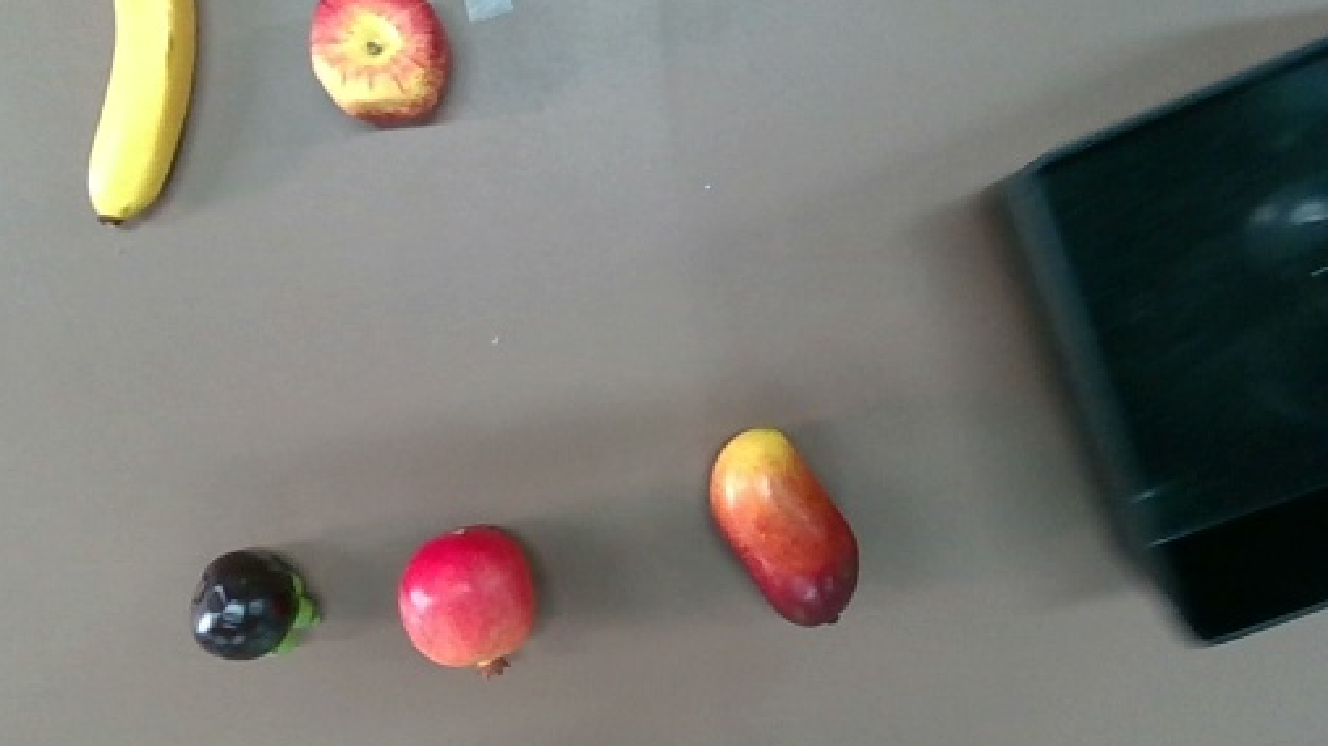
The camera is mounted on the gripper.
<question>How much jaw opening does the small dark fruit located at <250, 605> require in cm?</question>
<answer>6.9</answer>
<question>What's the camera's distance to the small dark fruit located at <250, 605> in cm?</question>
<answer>57.0</answer>
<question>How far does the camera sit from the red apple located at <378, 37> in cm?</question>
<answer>49.5</answer>
